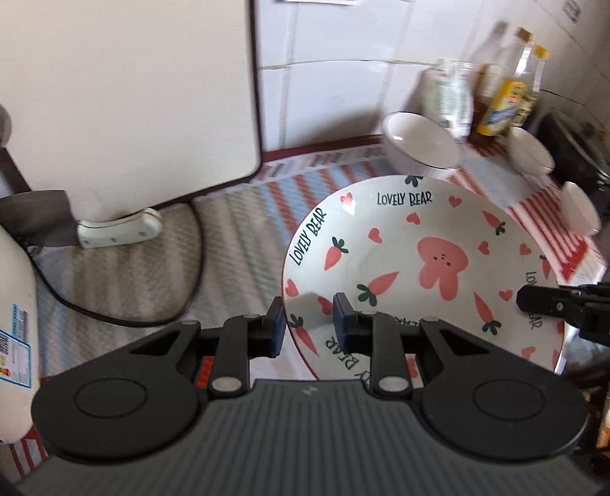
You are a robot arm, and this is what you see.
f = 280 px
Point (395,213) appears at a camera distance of 206 millimetres.
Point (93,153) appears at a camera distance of 210 millimetres.
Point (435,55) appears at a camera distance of 330 millimetres.
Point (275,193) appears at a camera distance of 335 millimetres.
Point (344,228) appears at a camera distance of 192 millimetres.
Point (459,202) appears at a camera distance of 205 millimetres.
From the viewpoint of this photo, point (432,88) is 366 millimetres away.
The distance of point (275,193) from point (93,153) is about 213 millimetres.
